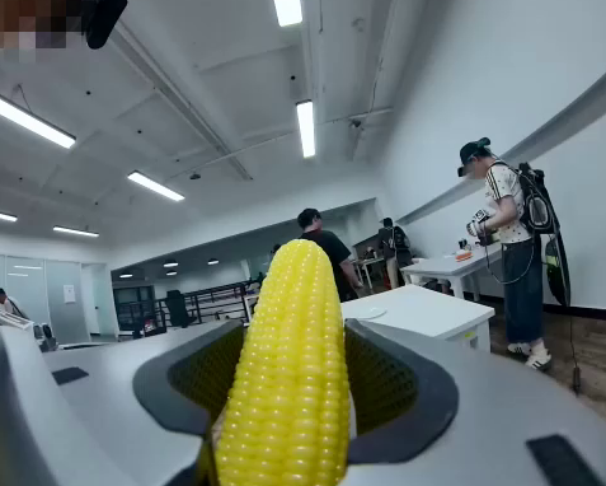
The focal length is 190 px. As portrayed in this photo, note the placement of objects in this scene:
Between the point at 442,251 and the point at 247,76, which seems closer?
the point at 247,76

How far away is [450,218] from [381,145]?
196.8 cm

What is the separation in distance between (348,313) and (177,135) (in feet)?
11.830

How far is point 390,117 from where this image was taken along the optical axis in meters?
2.720

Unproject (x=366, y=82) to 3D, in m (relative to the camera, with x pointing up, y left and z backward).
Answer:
(2.352, -0.973, -2.230)

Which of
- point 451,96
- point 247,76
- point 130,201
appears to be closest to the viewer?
point 451,96

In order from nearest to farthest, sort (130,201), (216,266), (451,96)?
1. (451,96)
2. (130,201)
3. (216,266)

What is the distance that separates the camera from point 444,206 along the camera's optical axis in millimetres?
2430

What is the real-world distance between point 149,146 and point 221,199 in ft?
6.818

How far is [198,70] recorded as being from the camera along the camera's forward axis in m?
1.575

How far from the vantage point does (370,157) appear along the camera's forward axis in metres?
4.112

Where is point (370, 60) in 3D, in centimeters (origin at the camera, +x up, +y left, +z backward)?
(237.6, -92.5, -184.0)

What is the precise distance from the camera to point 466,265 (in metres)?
1.242

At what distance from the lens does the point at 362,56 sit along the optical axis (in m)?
1.824

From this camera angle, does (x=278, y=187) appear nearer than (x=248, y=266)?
Yes

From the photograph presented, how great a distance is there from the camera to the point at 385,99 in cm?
244.1

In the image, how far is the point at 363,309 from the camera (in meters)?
1.126

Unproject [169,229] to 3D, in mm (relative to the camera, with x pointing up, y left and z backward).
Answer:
(305, 3546, -4470)

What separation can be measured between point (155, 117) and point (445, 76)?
152.37 inches

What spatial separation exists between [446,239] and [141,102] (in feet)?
16.041

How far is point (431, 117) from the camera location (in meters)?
1.900

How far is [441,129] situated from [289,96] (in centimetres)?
216.2

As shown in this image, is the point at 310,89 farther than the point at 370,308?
Yes
